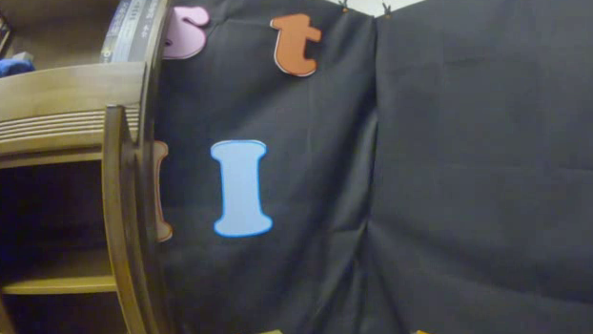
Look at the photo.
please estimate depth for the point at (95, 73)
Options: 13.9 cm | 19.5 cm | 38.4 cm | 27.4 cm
38.4 cm
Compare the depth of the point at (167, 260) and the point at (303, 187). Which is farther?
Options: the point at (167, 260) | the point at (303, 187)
the point at (303, 187)
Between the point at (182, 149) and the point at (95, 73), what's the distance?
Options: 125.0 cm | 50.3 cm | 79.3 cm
50.3 cm
